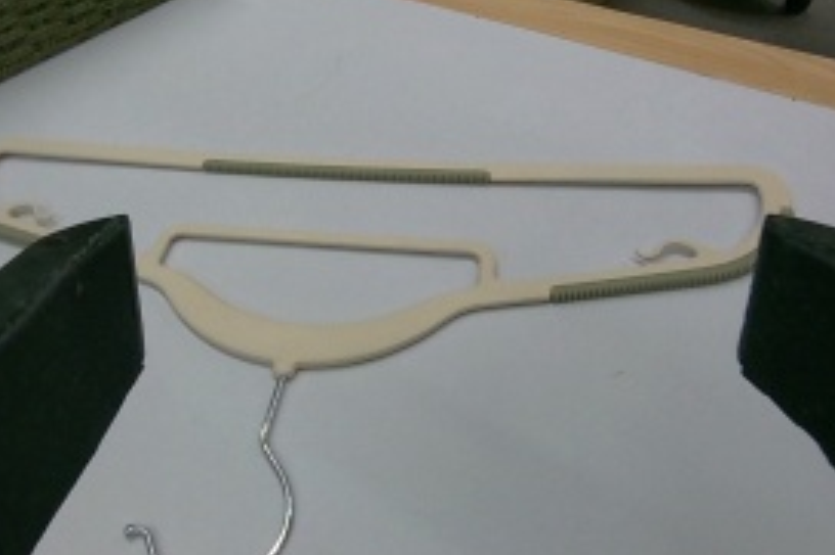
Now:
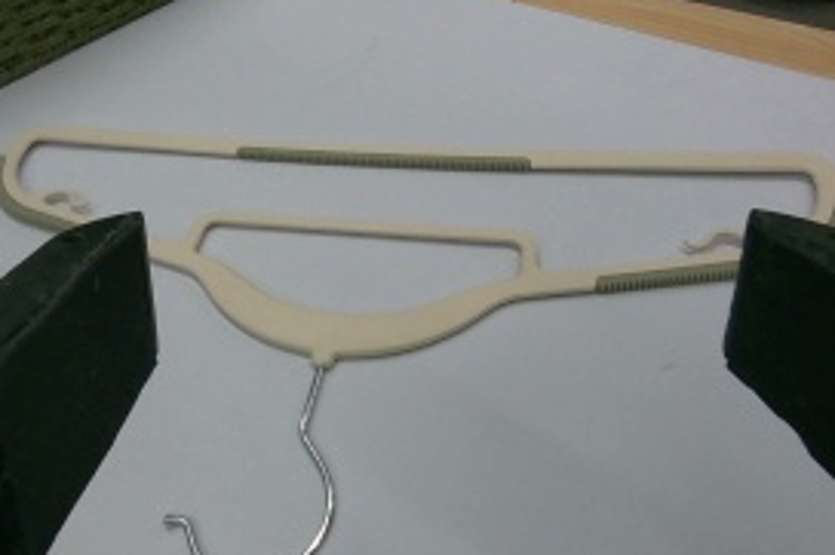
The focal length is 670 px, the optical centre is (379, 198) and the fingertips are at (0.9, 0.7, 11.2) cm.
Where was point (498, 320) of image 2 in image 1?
[456, 329]
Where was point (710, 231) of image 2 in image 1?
[661, 241]
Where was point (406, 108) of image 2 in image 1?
[371, 122]
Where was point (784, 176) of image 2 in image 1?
[731, 188]
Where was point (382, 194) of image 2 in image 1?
[345, 206]
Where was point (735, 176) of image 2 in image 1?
[685, 188]
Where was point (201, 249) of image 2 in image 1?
[165, 262]
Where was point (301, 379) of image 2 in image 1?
[262, 388]
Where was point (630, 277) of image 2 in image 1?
[584, 286]
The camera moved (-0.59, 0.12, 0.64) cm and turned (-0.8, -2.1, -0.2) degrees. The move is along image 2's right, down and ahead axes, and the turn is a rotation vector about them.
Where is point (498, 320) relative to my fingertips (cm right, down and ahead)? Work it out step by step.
In image 1: (456, 329)
Lens distortion: small
Corrected for the turn = (456, 329) rotated by (0.8, 2.1, 0.2) degrees = (480, 320)
Parallax in x = 480 − 498 = -18 px
Pixels from centre = 480 − 379 = 101 px
Depth = (focal length × move right − pixels from centre × move ahead) ÷ parallax = (670 × (-0.59) − 101 × 0.64) ÷ (-18) = (-395.3 − 64.64) ÷ (-18) = -459.94 ÷ (-18) = 25.6 cm
Right of the camera = (x − centre x) × depth ÷ focal length = (498 − 379) × 25.6 ÷ 670 = 4.5 cm
Down from the camera = (y − centre y) × depth ÷ focal length = (320 − 198) × 25.6 ÷ 670 = 4.7 cm
From the fingertips = (right, down, depth) − fingertips = (4.5, 4.7, 25.6) − (0.9, 0.7, 11.2) = (3.6, 4.0, 14.4) cm
Between the fingers? no
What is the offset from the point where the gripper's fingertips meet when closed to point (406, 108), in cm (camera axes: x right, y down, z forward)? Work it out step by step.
In image 1: (371, 122)
Lens distortion: small, but the parallax is too slight for a reliable depth
Depth ≈ 36.7 cm
Right of the camera = (x − centre x) × depth ÷ focal length = (406 − 379) × 36.7 ÷ 670 = 1.5 cm
Down from the camera = (y − centre y) × depth ÷ focal length = (108 − 198) × 36.7 ÷ 670 = -4.9 cm
From the fingertips = (right, down, depth) − fingertips = (1.5, -4.9, 36.7) − (0.9, 0.7, 11.2) = (0.6, -5.6, 25.5) cm
Between the fingers? no
